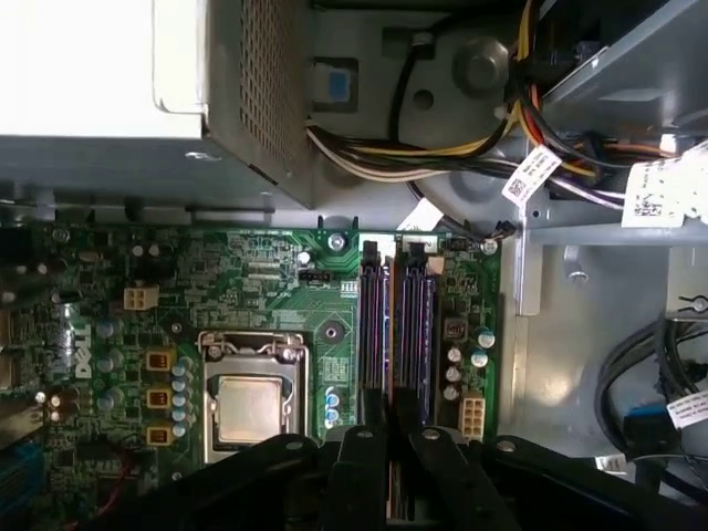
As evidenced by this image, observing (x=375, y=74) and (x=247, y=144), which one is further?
(x=375, y=74)

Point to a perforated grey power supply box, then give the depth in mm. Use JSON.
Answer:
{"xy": [222, 90], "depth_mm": 72}

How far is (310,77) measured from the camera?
0.203 meters

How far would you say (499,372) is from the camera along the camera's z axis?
0.223 meters

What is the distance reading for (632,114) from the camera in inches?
6.69

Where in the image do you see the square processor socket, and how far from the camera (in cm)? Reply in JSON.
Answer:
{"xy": [252, 404], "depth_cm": 20.9}

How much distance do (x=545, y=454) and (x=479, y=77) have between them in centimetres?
17.9

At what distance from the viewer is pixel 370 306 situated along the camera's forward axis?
0.673 feet

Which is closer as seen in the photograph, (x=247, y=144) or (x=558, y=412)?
(x=247, y=144)

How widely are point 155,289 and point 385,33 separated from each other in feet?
0.543

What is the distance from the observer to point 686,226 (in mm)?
102

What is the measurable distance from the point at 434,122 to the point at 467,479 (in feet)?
0.560

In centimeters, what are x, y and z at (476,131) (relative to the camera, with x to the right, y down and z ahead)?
(6.0, -6.8, 21.4)

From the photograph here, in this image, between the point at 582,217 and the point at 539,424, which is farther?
the point at 539,424

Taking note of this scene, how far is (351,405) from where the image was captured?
0.211 metres

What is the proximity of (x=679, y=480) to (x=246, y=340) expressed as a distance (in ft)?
0.727

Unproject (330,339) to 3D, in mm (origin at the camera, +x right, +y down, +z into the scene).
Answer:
(-12, 33, 211)

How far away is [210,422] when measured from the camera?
0.210m

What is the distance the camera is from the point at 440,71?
0.213m
